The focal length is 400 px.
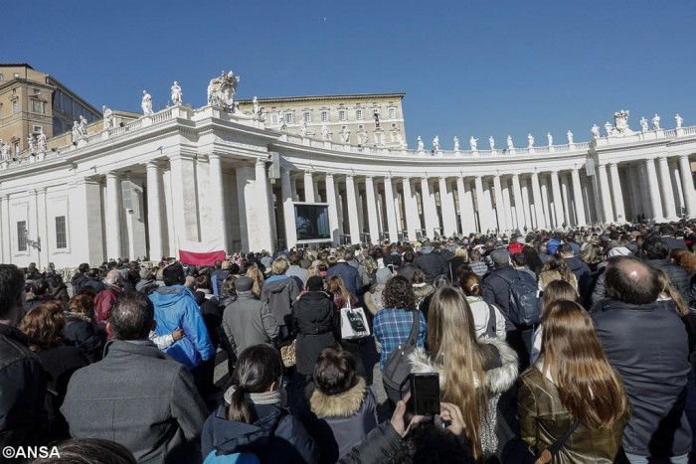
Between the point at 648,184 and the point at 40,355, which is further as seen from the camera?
the point at 648,184

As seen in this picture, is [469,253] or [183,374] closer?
[183,374]

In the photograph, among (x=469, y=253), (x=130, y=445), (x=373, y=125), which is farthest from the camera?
(x=373, y=125)

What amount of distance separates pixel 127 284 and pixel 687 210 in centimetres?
5693

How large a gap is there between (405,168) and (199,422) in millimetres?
40439

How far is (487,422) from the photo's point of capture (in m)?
3.07

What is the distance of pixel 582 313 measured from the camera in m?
2.58

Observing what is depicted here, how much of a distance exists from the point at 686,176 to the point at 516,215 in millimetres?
18010

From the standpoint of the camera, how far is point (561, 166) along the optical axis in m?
49.1

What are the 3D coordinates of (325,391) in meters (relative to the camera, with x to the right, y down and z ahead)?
(-0.16, 1.14, 2.87)

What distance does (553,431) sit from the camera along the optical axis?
2.48 m

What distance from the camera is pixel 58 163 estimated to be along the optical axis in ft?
98.4

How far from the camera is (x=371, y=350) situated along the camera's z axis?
8.98 m

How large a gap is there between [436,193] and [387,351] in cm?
5427

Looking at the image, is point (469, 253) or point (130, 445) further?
point (469, 253)

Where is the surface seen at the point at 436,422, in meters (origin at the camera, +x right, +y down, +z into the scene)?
(0.45, 0.97, 2.06)

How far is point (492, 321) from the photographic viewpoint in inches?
181

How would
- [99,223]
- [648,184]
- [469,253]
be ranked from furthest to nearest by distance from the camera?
[648,184] > [99,223] > [469,253]

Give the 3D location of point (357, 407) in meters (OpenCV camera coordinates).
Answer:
(0.07, 1.25, 2.85)

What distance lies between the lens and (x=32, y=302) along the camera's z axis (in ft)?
19.8

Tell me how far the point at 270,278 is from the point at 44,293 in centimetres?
360

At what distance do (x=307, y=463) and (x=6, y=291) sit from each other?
2.29 m

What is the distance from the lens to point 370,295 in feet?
26.9
